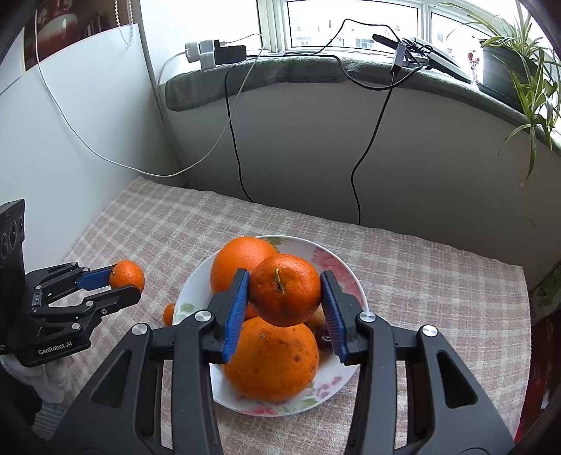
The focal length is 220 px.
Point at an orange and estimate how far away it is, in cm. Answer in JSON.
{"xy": [285, 286], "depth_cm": 10.1}
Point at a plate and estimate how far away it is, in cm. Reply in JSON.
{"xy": [195, 296], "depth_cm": 19.8}
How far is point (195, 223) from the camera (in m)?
0.307
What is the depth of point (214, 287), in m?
0.173
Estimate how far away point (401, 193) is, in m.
0.333
